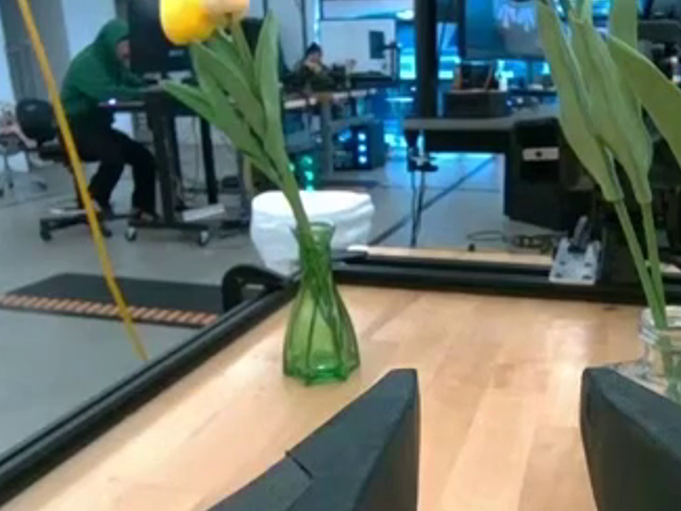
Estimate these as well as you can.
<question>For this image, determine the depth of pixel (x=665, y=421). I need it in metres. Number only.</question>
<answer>0.08</answer>
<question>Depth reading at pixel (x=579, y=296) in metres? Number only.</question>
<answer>0.72</answer>
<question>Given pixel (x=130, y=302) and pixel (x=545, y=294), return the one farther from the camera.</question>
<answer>pixel (x=130, y=302)</answer>
